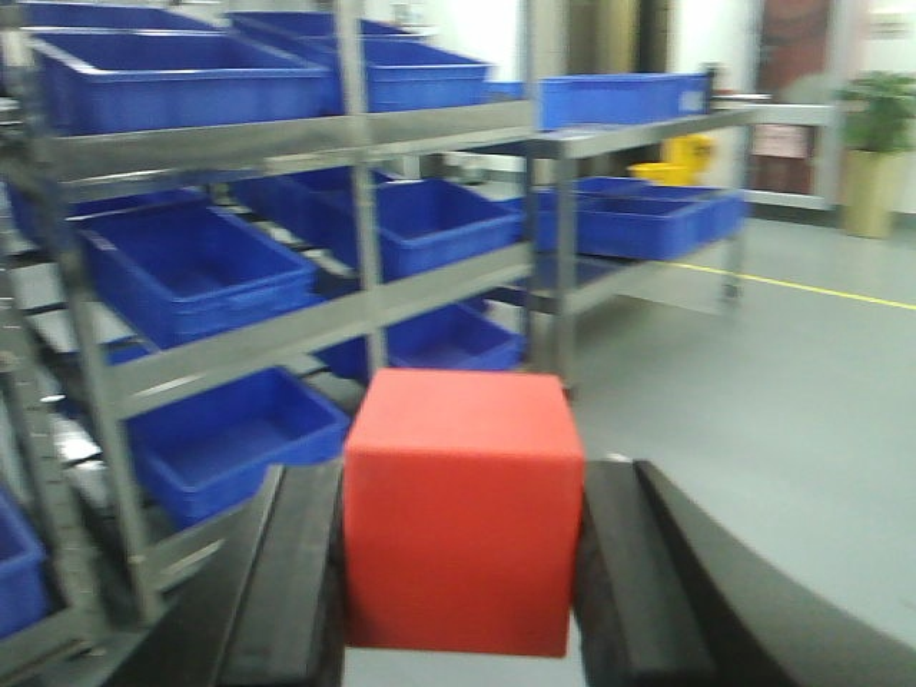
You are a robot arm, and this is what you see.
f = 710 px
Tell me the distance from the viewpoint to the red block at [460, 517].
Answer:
97 mm.
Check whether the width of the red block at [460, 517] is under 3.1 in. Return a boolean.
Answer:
True
